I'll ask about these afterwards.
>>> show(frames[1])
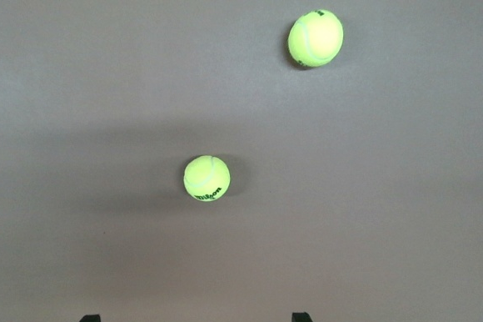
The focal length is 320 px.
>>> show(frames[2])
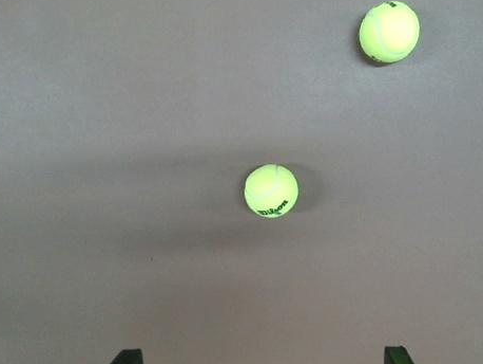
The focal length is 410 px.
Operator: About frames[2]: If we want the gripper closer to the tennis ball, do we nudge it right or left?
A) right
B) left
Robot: A
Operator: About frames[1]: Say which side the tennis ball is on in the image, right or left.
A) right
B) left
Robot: A
